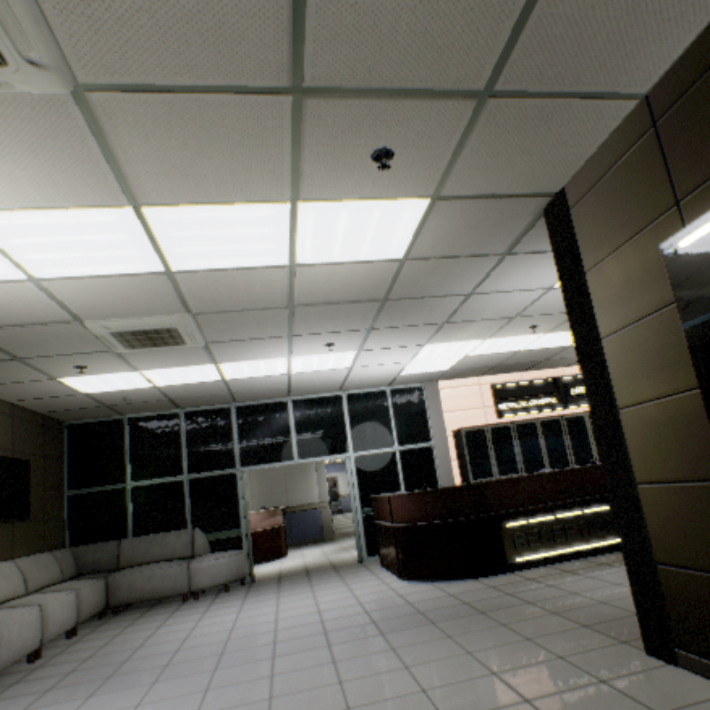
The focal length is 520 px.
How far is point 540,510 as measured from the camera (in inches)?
267

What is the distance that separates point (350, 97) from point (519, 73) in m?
0.88

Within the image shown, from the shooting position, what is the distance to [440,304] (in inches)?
237

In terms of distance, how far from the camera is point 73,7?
6.92 feet

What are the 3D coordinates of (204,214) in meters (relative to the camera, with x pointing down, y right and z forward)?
(-0.94, -1.00, 3.61)

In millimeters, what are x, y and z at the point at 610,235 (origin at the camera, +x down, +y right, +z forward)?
(-788, 1700, 3348)

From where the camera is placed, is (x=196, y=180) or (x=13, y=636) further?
(x=13, y=636)

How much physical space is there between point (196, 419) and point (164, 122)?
788 centimetres

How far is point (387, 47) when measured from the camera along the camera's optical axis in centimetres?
243

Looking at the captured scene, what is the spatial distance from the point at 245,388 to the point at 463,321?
4.10m

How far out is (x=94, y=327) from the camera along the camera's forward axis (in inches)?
207

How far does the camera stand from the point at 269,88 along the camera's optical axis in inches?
103

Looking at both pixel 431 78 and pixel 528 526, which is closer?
pixel 431 78

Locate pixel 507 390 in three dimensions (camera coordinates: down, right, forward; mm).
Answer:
(770, 3275, 10822)

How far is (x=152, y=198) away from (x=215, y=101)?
96cm

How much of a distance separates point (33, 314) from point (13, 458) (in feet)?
12.0

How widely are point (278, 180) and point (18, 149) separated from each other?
4.45ft

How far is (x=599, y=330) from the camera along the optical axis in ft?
11.6

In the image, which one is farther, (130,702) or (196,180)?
(130,702)

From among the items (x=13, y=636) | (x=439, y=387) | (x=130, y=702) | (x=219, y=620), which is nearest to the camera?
(x=130, y=702)

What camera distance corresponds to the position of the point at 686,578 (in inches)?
114

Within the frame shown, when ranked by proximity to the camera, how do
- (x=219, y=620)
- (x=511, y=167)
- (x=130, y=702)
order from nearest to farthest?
(x=511, y=167) < (x=130, y=702) < (x=219, y=620)

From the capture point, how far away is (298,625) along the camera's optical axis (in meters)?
5.62
